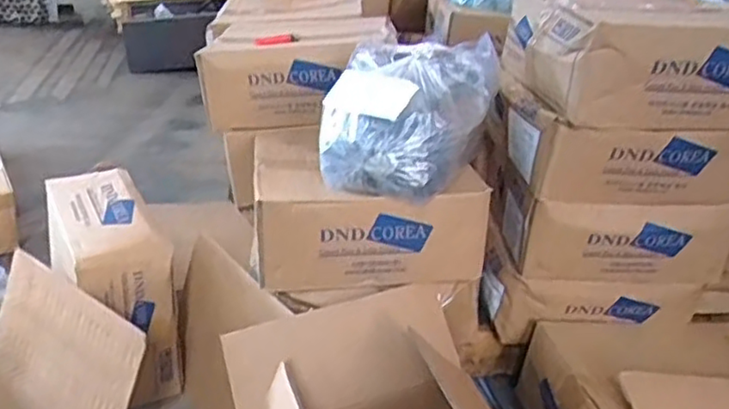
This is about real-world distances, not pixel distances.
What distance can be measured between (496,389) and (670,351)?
28.5cm

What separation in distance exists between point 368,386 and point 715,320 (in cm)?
66.1

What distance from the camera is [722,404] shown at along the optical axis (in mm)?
834

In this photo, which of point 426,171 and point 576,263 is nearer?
point 426,171

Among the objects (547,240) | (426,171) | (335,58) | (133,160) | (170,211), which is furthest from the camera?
(133,160)

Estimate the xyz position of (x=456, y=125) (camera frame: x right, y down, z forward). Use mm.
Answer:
(124, -108, 918)

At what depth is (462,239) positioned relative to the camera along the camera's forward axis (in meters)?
0.98

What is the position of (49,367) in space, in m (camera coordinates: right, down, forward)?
(-0.452, 0.234, 0.970)

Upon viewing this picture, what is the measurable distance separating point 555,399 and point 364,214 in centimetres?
37.6

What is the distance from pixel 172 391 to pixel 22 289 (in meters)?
0.28

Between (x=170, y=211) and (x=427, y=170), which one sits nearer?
(x=427, y=170)

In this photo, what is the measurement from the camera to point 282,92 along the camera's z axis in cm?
115.3

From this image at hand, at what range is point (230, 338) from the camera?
2.932 feet

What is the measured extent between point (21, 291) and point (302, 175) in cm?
45.2

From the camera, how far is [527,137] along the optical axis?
3.250 ft

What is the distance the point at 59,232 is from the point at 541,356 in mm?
755

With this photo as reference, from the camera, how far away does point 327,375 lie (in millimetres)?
931

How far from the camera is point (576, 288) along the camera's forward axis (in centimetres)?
103.1

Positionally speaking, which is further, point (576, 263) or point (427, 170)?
point (576, 263)

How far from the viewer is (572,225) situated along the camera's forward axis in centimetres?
98.0

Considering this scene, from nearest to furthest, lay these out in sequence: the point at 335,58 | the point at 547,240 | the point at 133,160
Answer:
the point at 547,240 → the point at 335,58 → the point at 133,160

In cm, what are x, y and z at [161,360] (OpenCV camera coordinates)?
(-32.2, 24.7, 107.0)

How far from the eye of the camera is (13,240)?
146.1 centimetres
